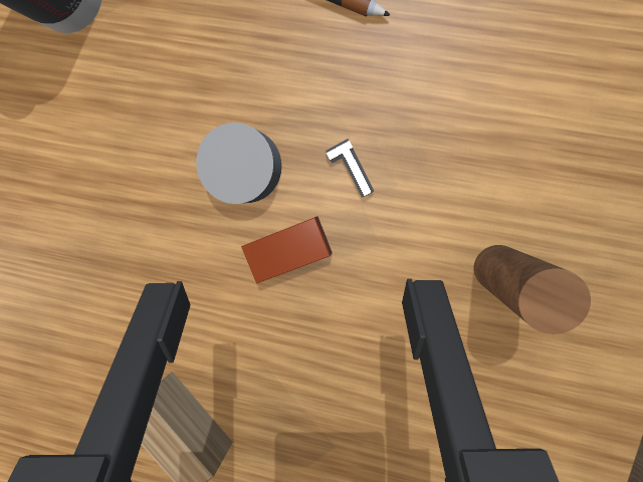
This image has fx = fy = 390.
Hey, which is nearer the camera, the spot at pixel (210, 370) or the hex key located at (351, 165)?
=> the hex key located at (351, 165)
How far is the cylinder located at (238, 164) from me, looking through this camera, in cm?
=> 23.4cm
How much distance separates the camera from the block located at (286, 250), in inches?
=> 9.6in
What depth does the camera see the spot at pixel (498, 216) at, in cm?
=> 23.9cm
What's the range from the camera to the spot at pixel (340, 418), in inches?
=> 10.6in
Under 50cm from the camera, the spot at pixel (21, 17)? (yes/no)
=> yes
